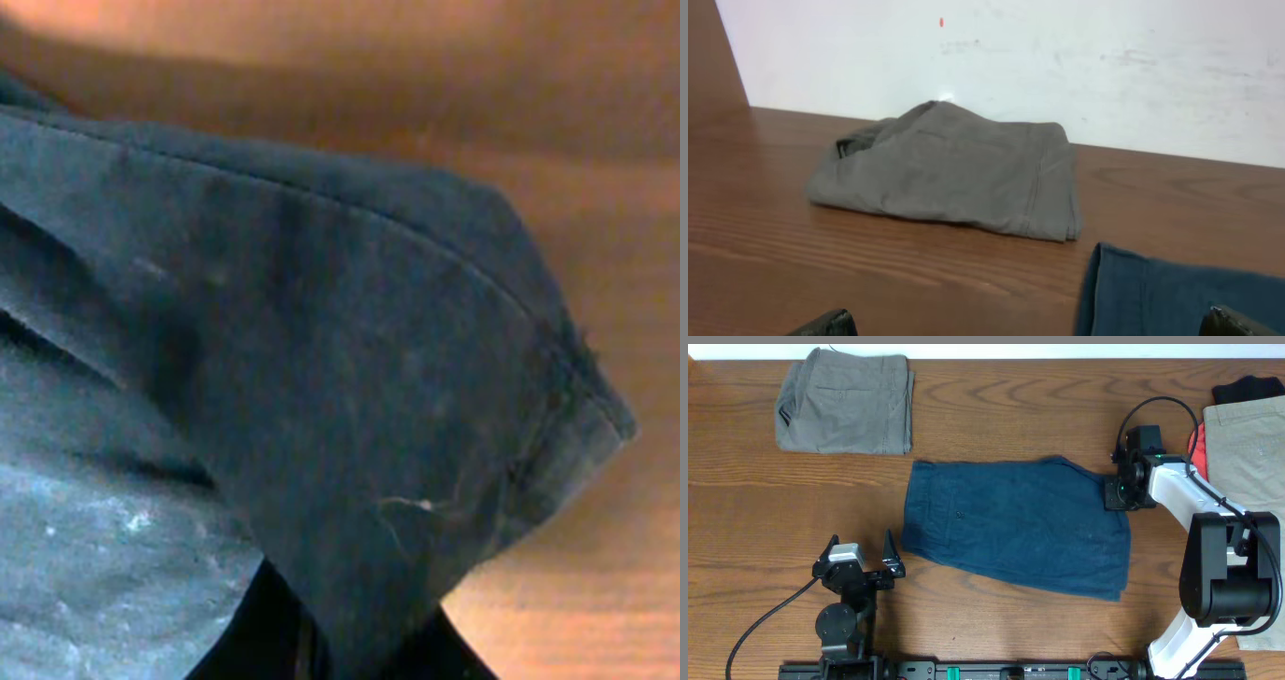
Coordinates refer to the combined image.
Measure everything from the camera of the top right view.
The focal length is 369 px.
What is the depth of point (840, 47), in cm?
55.7
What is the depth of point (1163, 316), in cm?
30.5
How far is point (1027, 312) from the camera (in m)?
0.308
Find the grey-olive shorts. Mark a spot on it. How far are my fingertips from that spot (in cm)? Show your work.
Where the fingertips would meet: at (1025, 327), depth ≈ 9.5 cm
Grey-olive shorts: at (949, 168), depth ≈ 43.6 cm
Ahead = object depth - fingertip depth = 43.6 - 9.5 = 34.1 cm
Right of the fingertips ≈ -9.4 cm
Down from the fingertips ≈ -6.9 cm
Distance = sqrt(ahead^2 + right^2 + down^2) = sqrt(34.1^2 + (-9.4)^2 + (-6.9)^2) = 36.0 cm
